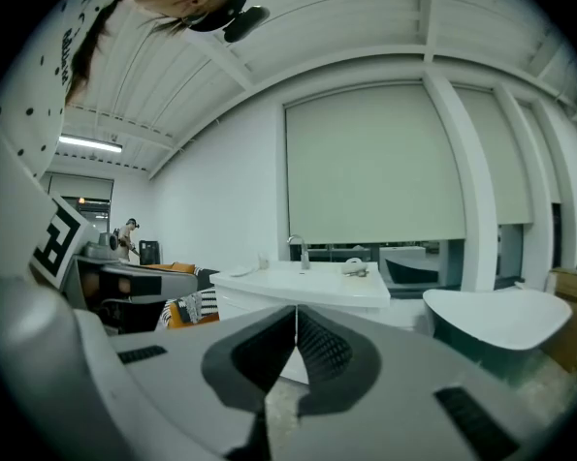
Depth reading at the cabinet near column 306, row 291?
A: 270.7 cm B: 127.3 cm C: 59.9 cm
C: 59.9 cm
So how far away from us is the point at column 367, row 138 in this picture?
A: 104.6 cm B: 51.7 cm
A: 104.6 cm
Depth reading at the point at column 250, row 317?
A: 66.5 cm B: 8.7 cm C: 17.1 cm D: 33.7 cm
B: 8.7 cm
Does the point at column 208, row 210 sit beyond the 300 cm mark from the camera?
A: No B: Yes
A: No
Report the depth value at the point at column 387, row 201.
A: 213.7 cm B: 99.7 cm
B: 99.7 cm
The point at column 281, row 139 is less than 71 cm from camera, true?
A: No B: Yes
A: No
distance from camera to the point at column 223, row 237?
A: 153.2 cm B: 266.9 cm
A: 153.2 cm
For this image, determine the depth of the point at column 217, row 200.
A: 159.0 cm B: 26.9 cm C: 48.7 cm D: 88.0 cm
A: 159.0 cm
